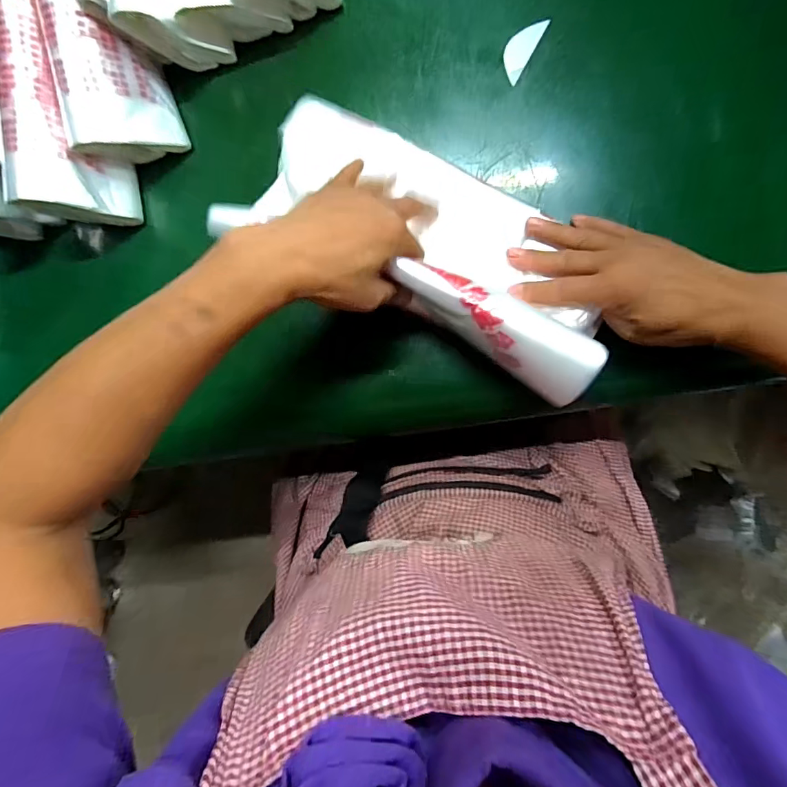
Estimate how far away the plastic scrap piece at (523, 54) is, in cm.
38.6
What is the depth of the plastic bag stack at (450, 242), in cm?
34.6
